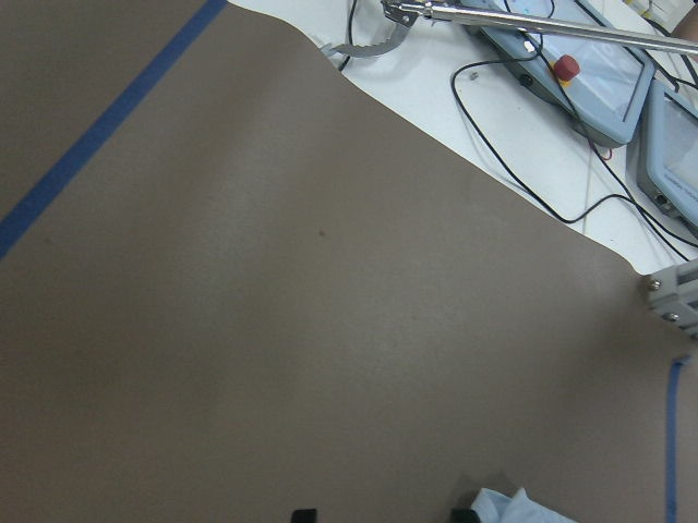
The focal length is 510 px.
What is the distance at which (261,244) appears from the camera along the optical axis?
26.0 centimetres

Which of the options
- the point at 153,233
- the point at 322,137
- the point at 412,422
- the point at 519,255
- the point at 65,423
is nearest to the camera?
the point at 65,423

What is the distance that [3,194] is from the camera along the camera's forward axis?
0.214 m

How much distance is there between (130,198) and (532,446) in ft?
0.822

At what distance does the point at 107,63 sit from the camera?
10.28 inches

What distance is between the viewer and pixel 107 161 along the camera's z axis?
0.241 meters

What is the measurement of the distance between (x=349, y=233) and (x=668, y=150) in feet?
1.924

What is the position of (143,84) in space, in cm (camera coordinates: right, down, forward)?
(-10.8, -9.5, 26.6)

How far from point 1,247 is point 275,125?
0.151 meters

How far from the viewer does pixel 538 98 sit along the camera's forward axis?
629 mm

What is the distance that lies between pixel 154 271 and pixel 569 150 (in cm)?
54.5

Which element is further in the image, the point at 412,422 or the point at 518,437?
the point at 518,437

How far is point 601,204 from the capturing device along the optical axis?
603 millimetres

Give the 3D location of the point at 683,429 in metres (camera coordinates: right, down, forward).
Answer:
(0.231, 0.115, 0.349)

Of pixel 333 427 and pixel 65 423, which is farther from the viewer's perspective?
pixel 333 427

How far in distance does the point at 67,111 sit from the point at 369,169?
6.47 inches

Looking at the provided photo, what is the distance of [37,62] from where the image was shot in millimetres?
244

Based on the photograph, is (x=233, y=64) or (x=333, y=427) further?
(x=233, y=64)

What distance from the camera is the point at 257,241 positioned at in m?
0.260

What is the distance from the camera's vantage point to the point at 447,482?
254mm

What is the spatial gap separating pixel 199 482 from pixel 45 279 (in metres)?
0.105

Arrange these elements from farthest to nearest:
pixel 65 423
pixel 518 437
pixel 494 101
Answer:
pixel 494 101
pixel 518 437
pixel 65 423

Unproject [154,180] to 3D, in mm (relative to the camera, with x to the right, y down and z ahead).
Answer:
(-95, -41, 248)
